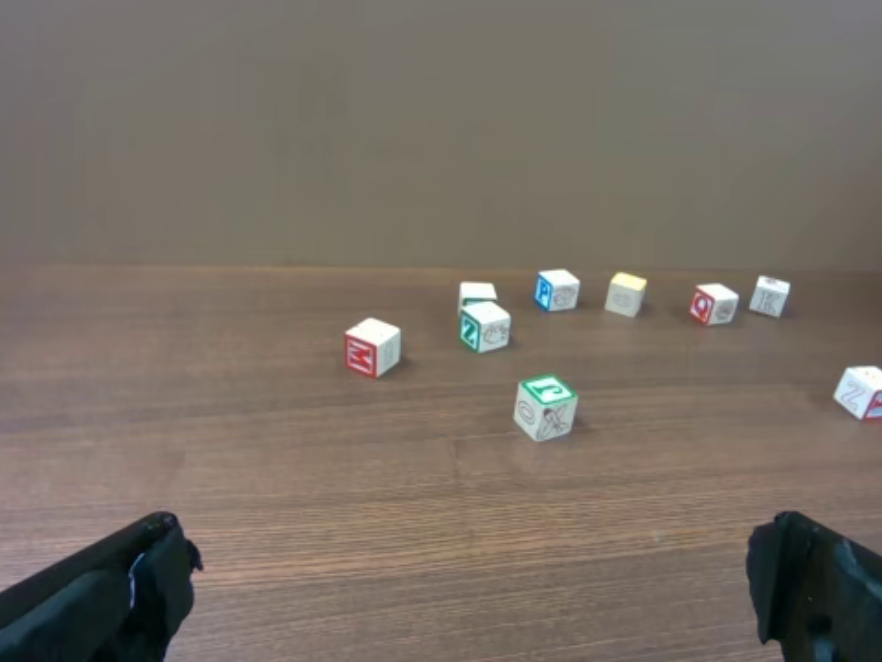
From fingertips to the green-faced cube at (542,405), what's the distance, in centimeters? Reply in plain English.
Around 29.3cm, I'd say.
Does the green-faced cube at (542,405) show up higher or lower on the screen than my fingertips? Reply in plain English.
The green-faced cube at (542,405) is higher in the image.
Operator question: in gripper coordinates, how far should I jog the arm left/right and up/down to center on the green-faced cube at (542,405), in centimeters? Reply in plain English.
Move 4.0cm to the right and 13.9cm down.
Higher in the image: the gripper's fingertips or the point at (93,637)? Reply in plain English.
The gripper's fingertips are higher in the image.
